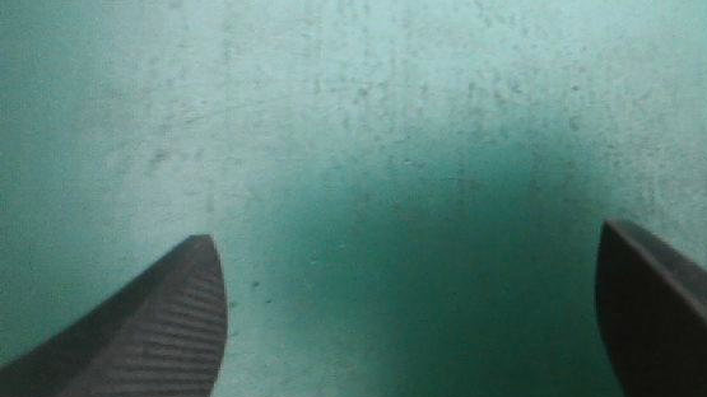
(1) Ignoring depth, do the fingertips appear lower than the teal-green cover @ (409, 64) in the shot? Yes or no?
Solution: Yes
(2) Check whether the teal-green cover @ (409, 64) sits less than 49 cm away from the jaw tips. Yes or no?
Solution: Yes
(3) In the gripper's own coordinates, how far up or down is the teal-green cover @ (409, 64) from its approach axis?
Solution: 3.5 cm down
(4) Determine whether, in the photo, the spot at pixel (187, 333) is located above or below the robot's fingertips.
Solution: Below
